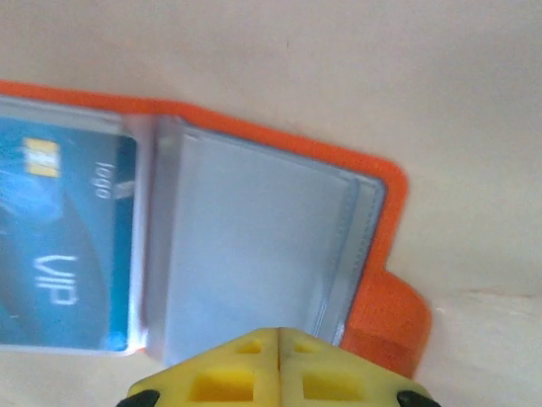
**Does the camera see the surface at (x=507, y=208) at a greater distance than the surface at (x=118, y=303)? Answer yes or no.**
No.

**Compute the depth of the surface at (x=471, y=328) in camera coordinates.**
It's about 10.2 cm away.

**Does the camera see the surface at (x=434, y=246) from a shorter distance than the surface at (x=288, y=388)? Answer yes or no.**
No.

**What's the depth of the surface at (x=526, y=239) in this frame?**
Around 9.0 cm.

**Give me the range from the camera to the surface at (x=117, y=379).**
Roughly 18.4 cm from the viewpoint.

